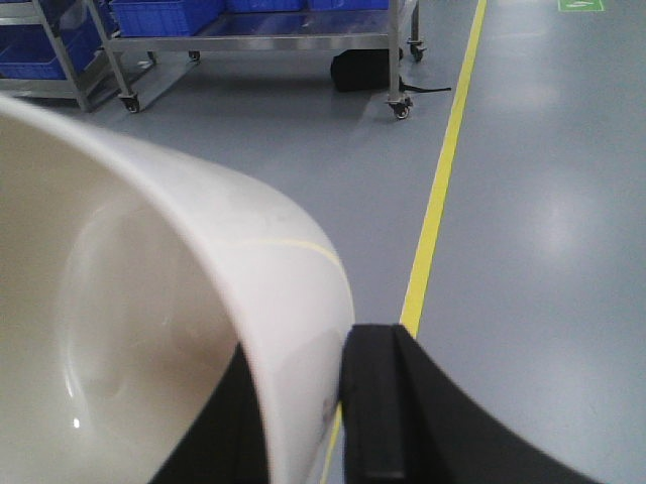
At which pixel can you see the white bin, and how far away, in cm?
(152, 301), 15.4 cm

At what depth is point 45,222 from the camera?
0.14 meters

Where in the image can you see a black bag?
(357, 74)

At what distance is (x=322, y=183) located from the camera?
6.447 ft

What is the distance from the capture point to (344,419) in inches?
3.51

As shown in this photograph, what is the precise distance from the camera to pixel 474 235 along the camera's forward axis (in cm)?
162.5

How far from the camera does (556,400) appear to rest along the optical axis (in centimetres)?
117.3

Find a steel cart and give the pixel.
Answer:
[252,42]

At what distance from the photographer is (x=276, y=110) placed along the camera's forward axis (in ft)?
8.12

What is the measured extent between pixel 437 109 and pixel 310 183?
29.26 inches

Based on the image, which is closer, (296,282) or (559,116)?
(296,282)

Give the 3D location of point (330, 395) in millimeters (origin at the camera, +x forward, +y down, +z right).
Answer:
(99, 34, 2)

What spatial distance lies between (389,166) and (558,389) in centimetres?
106.3

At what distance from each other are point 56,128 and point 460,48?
9.655 ft

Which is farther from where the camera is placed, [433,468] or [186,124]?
[186,124]

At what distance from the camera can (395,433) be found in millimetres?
83

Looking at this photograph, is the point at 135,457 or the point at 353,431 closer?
the point at 353,431

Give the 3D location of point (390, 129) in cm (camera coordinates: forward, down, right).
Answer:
(220.7, -42.2, 30.7)

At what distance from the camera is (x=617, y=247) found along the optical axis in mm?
1495

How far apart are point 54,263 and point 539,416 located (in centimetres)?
123.1
